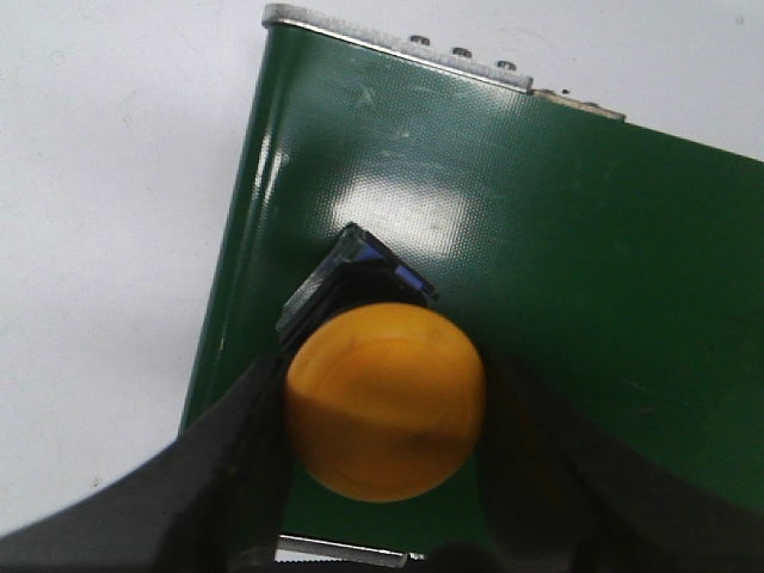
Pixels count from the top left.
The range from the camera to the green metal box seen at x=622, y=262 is 18.9 cm.
